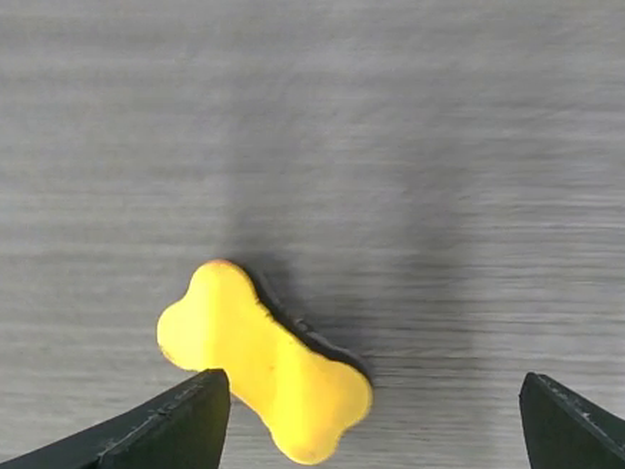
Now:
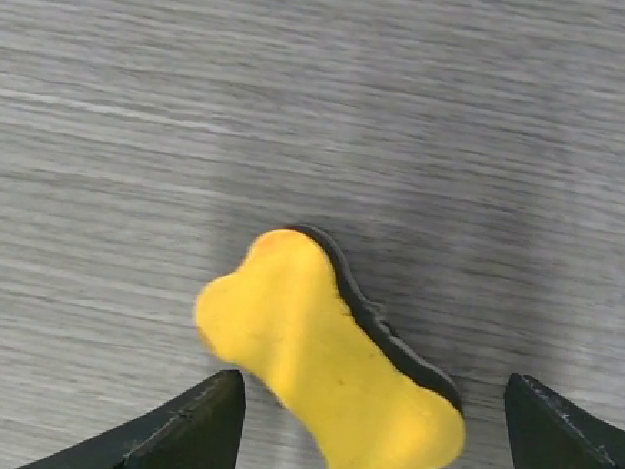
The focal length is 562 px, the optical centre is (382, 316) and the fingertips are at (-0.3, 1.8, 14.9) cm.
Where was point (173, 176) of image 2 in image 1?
[132, 241]
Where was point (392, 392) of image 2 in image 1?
[310, 368]
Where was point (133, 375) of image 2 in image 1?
[117, 399]
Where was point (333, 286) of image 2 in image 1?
[255, 296]
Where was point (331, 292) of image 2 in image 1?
[253, 301]
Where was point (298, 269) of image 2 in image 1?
[227, 288]
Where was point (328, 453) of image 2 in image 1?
[271, 426]
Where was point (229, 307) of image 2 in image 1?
[181, 324]
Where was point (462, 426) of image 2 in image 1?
[368, 387]
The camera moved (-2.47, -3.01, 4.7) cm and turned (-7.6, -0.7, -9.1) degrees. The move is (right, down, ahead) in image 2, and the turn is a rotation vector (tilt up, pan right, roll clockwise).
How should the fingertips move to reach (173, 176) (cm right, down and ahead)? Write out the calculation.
In image 1: (132, 241)
Lens distortion: small
Without the rotation = (132, 241) rotated by (7.6, 0.7, 9.1) degrees = (154, 125)
Parallax in y = 125 − 176 = -51 px
Pixels from centre = 125 − 316 = -191 px
Depth = (focal length × move down − pixels from centre × move ahead) ÷ parallax = (562 × (-3.01) − (-191) × 4.7) ÷ (-51) = (-1691.62 − (-897.7)) ÷ (-51) = -793.92 ÷ (-51) = 15.6 cm
Right of the camera = (x − centre x) × depth ÷ focal length = (173 − 382) × 15.6 ÷ 562 = -5.8 cm
Down from the camera = (y − centre y) × depth ÷ focal length = (176 − 316) × 15.6 ÷ 562 = -3.9 cm
Offset = (right, down, depth) − fingertips = (-5.8, -3.9, 15.6) − (-0.3, 1.8, 14.9) = (-5.5, -5.7, 0.7) cm
Would the fingertips close on that exact spot? no
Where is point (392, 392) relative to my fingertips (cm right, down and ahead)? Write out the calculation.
In image 1: (310, 368)
Lens distortion: small
Without the rotation = (310, 368) rotated by (7.6, 0.7, 9.1) degrees = (316, 282)
Parallax in y = 282 − 392 = -110 px
Pixels from centre = 282 − 316 = -34 px
Depth = (focal length × move down − pixels from centre × move ahead) ÷ parallax = (562 × (-3.01) − (-34) × 4.7) ÷ (-110) = (-1691.62 − (-159.8)) ÷ (-110) = -1531.82 ÷ (-110) = 13.9 cm
Right of the camera = (x − centre x) × depth ÷ focal length = (392 − 382) × 13.9 ÷ 562 = 0.2 cm
Down from the camera = (y − centre y) × depth ÷ focal length = (392 − 316) × 13.9 ÷ 562 = 1.9 cm
Offset = (right, down, depth) − fingertips = (0.2, 1.9, 13.9) − (-0.3, 1.8, 14.9) = (0.5, 0.1, -1.0) cm
Would the fingertips close on that exact spot? yes
